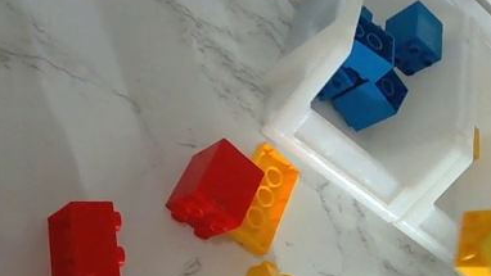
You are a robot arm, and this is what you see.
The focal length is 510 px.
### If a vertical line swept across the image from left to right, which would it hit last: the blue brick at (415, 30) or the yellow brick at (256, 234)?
The blue brick

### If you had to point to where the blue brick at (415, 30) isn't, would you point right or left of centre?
Left

